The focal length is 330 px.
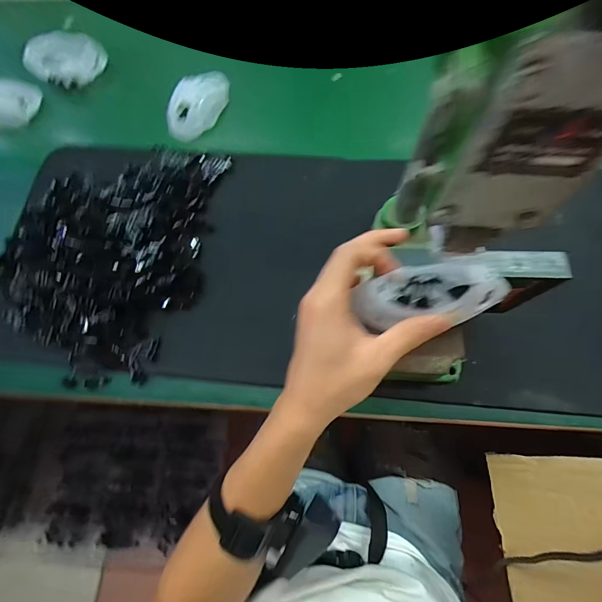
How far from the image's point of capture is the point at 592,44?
92mm

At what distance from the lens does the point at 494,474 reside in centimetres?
35.4

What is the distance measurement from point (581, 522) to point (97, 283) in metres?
0.524

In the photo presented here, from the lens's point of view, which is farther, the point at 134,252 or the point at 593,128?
the point at 134,252

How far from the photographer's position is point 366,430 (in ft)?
1.817

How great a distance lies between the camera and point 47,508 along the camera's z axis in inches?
35.13

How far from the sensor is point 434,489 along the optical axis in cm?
46.4

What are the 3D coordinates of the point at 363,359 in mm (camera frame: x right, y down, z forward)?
(42, 39, 223)

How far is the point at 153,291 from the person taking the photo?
0.375m

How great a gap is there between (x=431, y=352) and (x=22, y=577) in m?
1.219

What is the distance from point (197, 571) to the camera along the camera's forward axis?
0.274 m

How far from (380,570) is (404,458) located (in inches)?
6.18

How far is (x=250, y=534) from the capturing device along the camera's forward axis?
0.832 ft

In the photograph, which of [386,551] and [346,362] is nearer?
[346,362]

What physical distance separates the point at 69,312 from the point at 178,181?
0.202m

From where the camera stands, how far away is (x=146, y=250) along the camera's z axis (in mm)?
381

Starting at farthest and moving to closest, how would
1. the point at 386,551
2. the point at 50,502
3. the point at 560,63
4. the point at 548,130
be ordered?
the point at 50,502
the point at 386,551
the point at 548,130
the point at 560,63

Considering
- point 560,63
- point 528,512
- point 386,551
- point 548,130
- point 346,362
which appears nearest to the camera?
point 560,63

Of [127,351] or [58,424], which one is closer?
[127,351]

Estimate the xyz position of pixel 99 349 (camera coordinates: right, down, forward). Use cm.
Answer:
(-21.8, 5.3, 36.1)

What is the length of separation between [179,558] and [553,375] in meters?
0.394

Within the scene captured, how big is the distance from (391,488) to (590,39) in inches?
19.59

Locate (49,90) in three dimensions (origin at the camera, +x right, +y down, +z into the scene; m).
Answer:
(-0.392, -0.328, 0.520)
